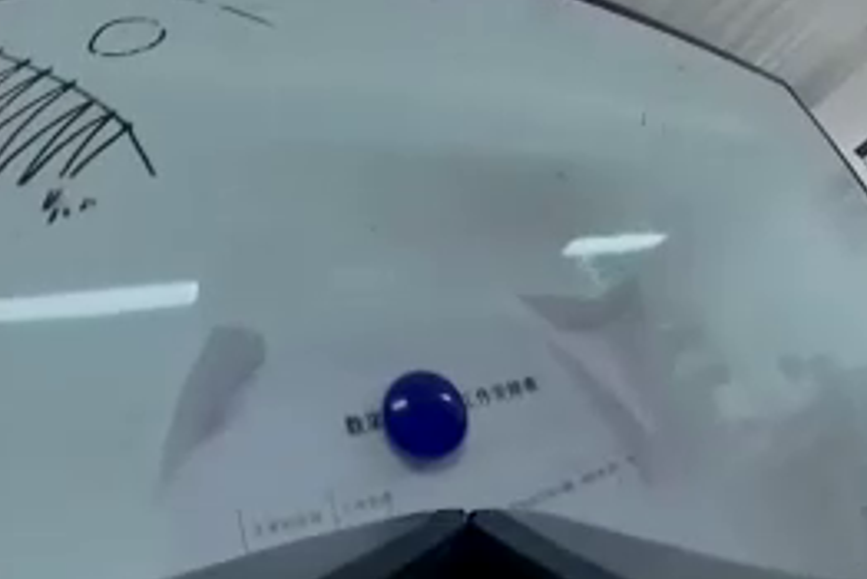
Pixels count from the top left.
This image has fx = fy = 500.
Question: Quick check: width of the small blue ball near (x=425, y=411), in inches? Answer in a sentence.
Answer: For the small blue ball near (x=425, y=411), the width is 1.0 inches.

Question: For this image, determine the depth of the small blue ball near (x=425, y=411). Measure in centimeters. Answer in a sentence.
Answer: The estimated depth of the small blue ball near (x=425, y=411) from the camera is 15.2 centimeters.

